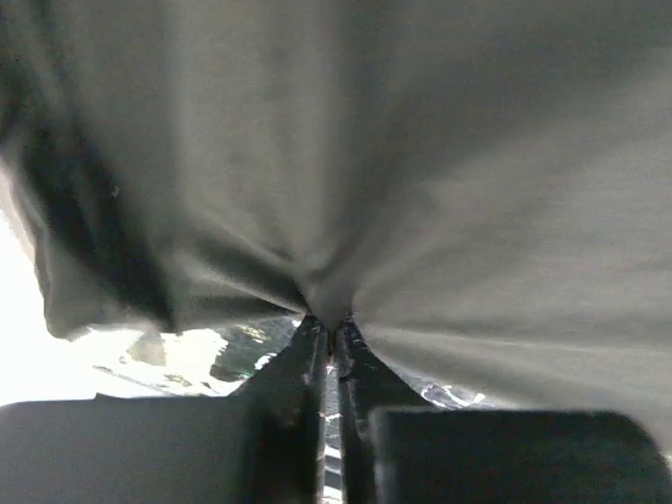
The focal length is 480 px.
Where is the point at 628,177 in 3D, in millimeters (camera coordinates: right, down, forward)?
(57, -14, 90)

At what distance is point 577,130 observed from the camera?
8.7cm

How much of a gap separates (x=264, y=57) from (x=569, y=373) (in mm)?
119

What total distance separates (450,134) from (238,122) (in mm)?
49

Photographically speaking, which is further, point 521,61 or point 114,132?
point 114,132

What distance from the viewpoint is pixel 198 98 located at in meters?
0.110

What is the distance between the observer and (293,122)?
106 mm

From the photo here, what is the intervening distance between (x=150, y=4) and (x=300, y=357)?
79 millimetres

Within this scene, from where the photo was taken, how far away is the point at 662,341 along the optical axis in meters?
0.118

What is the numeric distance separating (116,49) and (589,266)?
0.389ft

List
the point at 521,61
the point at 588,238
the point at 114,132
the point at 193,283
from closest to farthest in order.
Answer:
the point at 521,61 → the point at 588,238 → the point at 114,132 → the point at 193,283

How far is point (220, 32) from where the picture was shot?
0.314ft

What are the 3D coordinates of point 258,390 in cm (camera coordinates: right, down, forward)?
(-1.4, 2.4, 8.3)

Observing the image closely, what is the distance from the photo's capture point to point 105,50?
10.8cm

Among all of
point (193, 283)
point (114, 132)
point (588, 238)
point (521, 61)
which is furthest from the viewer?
point (193, 283)

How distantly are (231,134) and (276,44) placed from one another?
1.06 inches

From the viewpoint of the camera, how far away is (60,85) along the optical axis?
0.118 meters

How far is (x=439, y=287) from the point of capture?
127 millimetres

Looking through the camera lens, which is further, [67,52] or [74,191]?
[74,191]

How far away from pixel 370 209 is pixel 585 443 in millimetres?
87

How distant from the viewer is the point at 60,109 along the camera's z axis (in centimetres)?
12.4

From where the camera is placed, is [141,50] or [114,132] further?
[114,132]

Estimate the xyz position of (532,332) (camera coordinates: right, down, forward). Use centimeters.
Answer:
(5.4, 2.2, 12.9)
